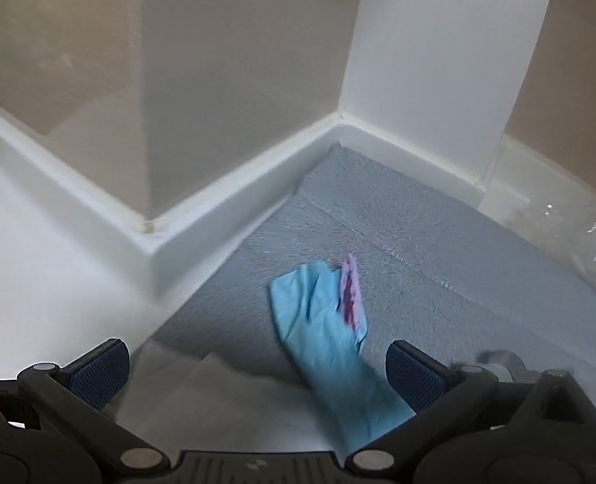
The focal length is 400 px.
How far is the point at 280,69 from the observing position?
0.805ft

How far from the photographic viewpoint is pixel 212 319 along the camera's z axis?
0.737 feet

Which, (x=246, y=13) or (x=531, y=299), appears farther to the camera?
(x=531, y=299)

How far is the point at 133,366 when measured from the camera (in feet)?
0.622

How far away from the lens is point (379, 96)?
13.09 inches

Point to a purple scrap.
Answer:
(350, 297)

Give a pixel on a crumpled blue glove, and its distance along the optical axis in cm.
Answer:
[324,334], 20.8 cm

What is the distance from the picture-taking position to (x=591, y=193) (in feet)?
1.247

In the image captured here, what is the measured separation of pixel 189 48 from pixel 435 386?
176 millimetres

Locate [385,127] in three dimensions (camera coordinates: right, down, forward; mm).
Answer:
(81, -104, 348)

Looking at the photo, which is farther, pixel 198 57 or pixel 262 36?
pixel 262 36

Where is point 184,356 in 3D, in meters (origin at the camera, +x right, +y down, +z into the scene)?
(-0.061, 0.062, 0.203)

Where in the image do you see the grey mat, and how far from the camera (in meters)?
[428, 233], 0.304 meters

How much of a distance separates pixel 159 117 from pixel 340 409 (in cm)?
17.1

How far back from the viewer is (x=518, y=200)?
405 mm

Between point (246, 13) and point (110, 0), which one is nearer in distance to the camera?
point (110, 0)

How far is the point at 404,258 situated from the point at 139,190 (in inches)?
7.39

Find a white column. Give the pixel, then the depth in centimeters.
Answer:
[439, 25], 27.0 centimeters

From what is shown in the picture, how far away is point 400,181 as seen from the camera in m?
0.339

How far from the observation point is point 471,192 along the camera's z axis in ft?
1.072

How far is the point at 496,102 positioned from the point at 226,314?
264 mm
